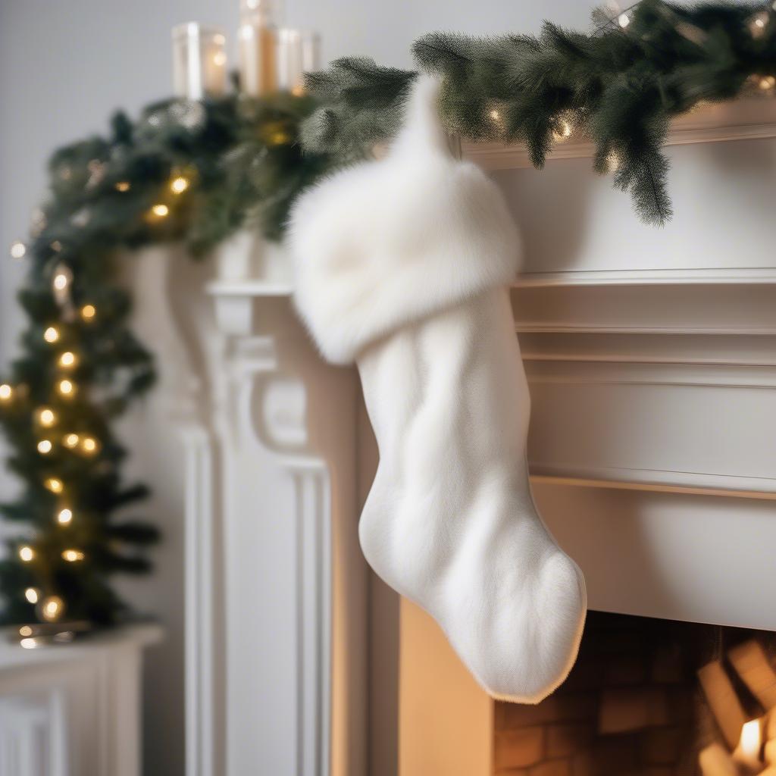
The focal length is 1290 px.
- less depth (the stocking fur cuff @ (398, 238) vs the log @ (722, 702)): the stocking fur cuff
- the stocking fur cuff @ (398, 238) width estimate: 197 millimeters
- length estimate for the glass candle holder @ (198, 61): 80 millimeters
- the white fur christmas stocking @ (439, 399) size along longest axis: 539 millimeters
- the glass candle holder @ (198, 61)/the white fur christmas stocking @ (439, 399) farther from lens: the glass candle holder
